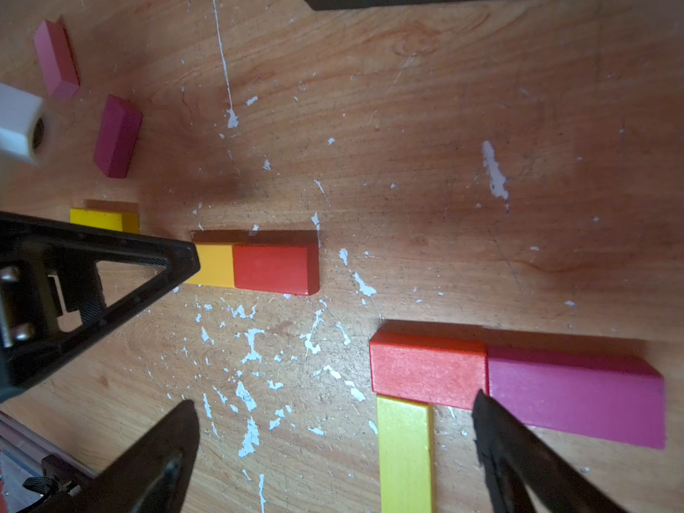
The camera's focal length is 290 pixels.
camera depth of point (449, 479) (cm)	16.7
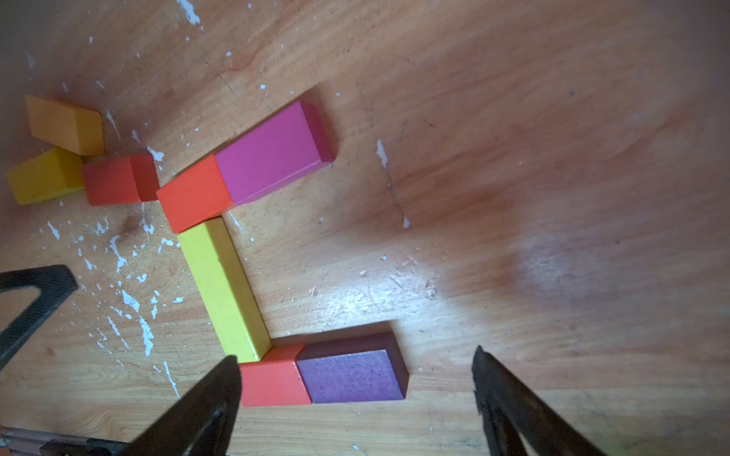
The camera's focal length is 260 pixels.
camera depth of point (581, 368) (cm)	11.2
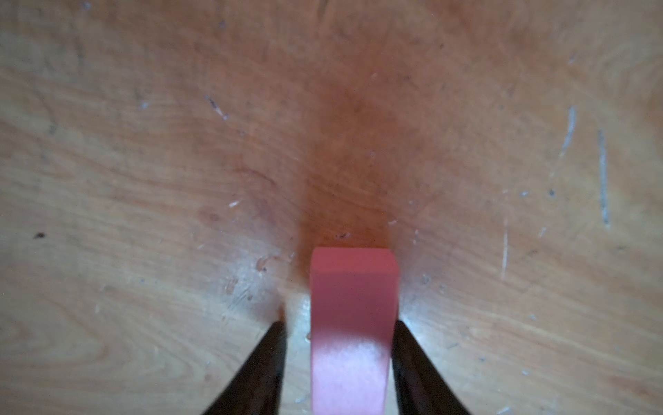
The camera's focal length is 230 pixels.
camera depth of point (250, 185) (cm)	8.3
